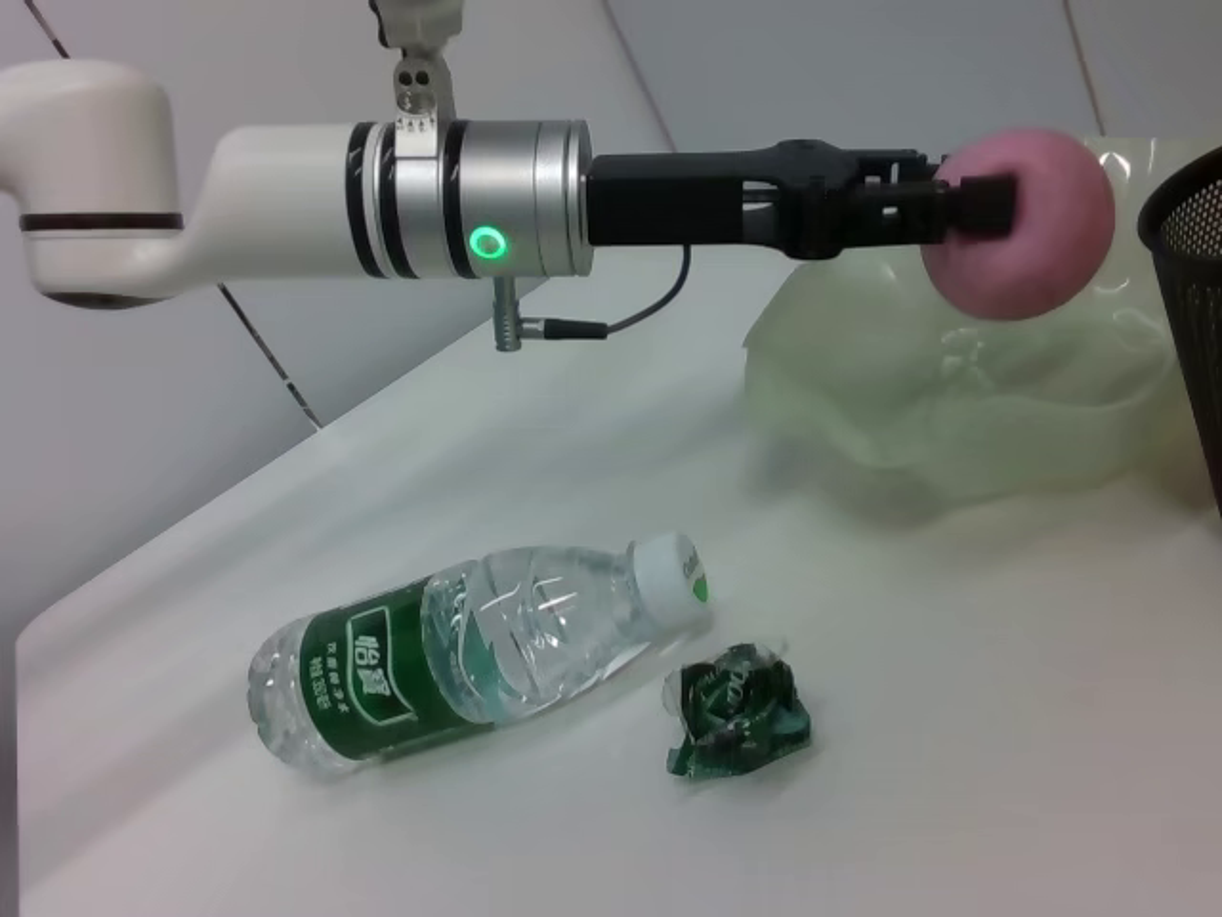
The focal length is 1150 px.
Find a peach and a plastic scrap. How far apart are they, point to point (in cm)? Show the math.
Peach: pixel (1032, 230), depth: about 37.2 cm
Plastic scrap: pixel (743, 698), depth: about 35.9 cm
Difference in the image plane: about 17.4 cm
Depth difference = 37.2 - 35.9 = 1.3 cm
Straight-line distance = sqrt(difference in the image plane^2 + depth difference^2) = sqrt(17.4^2 + 1.3^2) = 17.4 cm
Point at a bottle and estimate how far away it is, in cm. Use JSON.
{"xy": [480, 640], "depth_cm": 41.1}
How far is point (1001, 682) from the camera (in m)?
0.343
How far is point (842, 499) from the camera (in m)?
0.461
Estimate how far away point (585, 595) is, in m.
0.411
